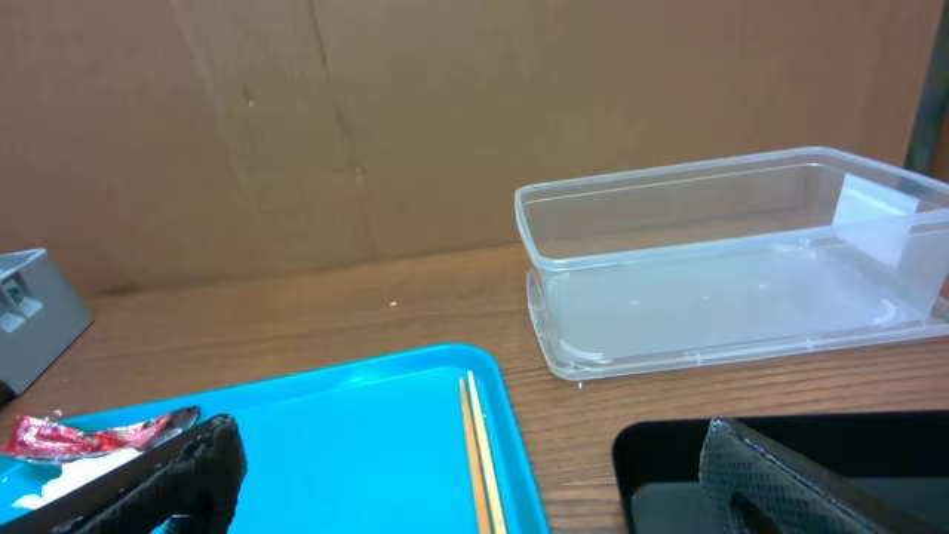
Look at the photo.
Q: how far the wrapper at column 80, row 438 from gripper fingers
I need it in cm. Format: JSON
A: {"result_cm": 42.0}
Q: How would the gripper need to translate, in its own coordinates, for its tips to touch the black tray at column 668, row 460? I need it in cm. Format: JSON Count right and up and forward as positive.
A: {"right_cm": 11.4, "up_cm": -14.8, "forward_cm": 13.5}
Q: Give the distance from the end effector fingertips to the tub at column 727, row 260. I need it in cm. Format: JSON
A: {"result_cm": 30.2}
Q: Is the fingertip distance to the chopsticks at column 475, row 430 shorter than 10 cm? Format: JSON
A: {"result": false}
